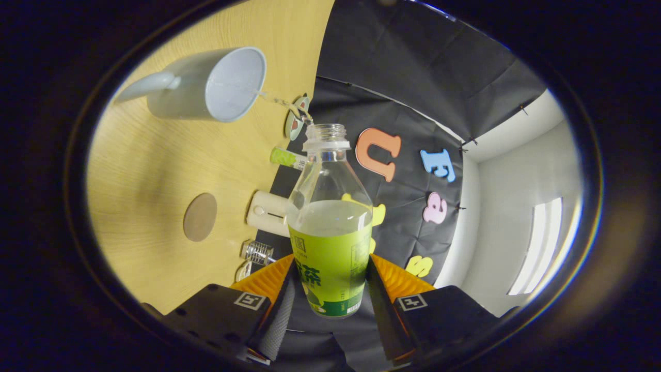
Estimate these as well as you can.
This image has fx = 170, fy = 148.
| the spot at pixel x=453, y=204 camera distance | 104.5 cm |
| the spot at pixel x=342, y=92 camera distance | 89.9 cm |
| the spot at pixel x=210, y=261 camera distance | 32.9 cm |
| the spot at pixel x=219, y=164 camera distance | 30.4 cm |
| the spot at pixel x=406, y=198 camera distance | 95.5 cm |
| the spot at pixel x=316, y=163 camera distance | 10.4 cm |
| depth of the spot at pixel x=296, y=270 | 11.4 cm |
